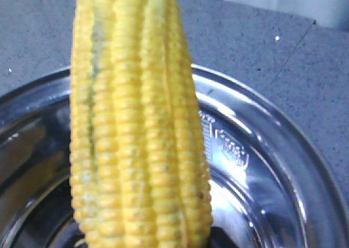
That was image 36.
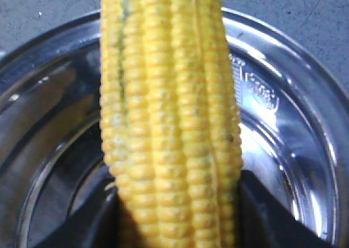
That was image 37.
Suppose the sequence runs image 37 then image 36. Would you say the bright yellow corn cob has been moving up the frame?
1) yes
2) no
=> 2
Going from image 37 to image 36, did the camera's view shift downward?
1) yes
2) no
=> 2
